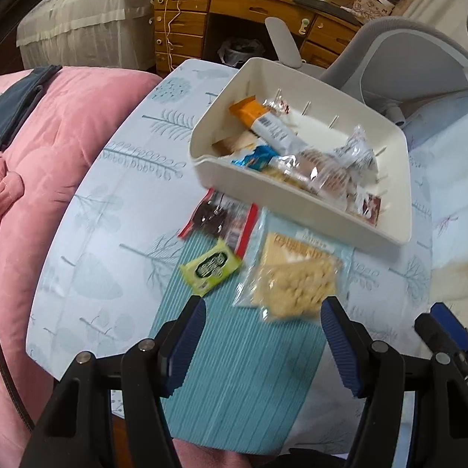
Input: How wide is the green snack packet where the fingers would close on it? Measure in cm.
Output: roughly 4.1 centimeters
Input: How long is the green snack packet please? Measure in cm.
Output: About 6.7 centimeters, I think.
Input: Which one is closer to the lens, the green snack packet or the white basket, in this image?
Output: the green snack packet
